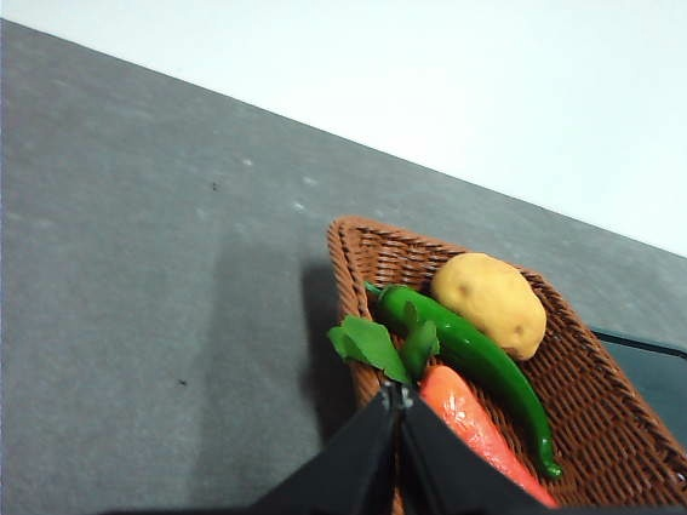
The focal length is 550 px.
<question>fingers to the slim green pepper how far
A rough figure will do. Use a full sentence.</question>
<answer>The slim green pepper lies roughly 24cm from the fingertips.</answer>
<question>As viewed from the wrist camera, by how much is the rough woven wicker basket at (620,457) above or below the gripper's line? A rough figure will do. Use a full sentence.</question>
<answer>For the arm to point straight at the rough woven wicker basket, its up/down shift in the gripper's own frame is 13cm down.</answer>
<question>Ignoring left-right and up-down, how far ahead of the fingers along the tool axis is the carrot? A rough figure will do. Use a full sentence.</question>
<answer>Counting only the direction the gripper points, the carrot is ahead of the jaw tips by 11cm.</answer>
<question>What forward advance puts the fingertips level with the rough woven wicker basket? A rough figure will do. Use a full sentence.</question>
<answer>The approach depth from the fingertips to the rough woven wicker basket is about 16cm.</answer>
<question>I'm aiming for the carrot: left or right from here? Use a full sentence.</question>
<answer>To bring the tool in line with the carrot, nudge it right.</answer>
<question>Need to know: does aligning with the rough woven wicker basket require a leftward move of the jaws? Yes or no?</question>
<answer>no</answer>
